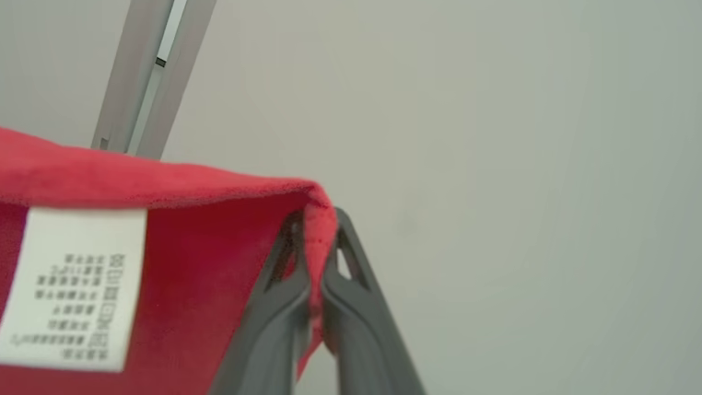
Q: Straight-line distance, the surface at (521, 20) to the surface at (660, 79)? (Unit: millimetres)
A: approx 149 mm
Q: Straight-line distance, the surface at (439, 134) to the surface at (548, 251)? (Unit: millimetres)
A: approx 181 mm
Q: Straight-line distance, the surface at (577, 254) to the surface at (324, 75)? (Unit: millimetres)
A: approx 338 mm
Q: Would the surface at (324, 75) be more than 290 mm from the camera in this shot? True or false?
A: true
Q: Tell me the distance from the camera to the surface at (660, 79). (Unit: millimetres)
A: I'd say 470 mm.
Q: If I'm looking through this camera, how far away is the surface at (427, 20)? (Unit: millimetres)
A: It's about 453 mm away.
